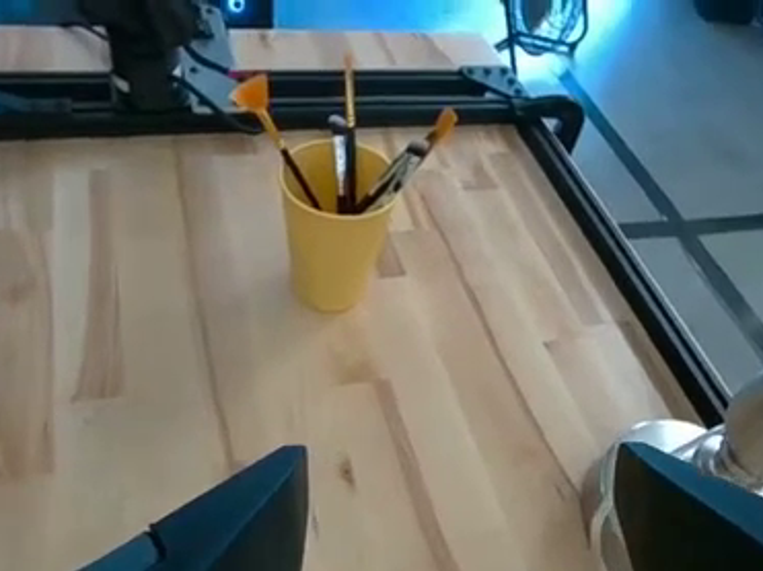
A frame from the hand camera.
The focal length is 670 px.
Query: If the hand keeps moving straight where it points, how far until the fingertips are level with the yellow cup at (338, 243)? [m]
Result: 0.351 m along the approach axis.
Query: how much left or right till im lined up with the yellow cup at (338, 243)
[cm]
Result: 6.2 cm to the left, more or less.
